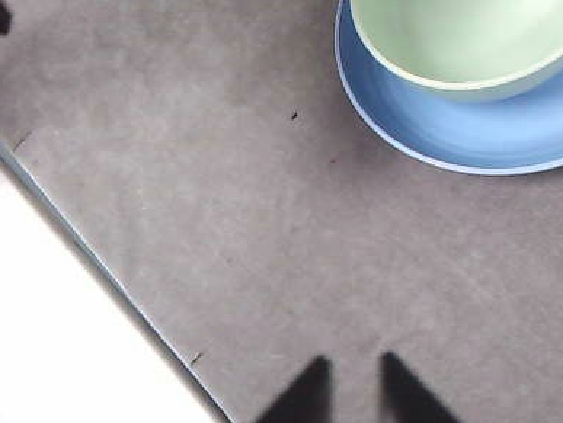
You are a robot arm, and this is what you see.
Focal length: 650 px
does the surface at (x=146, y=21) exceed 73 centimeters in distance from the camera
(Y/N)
N
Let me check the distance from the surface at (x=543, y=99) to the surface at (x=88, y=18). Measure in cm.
34.0 centimeters
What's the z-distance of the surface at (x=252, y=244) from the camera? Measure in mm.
397 millimeters
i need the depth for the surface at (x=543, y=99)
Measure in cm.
35.0 centimeters
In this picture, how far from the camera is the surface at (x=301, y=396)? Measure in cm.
10.3 centimeters
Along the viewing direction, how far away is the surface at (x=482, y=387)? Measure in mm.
318 millimeters
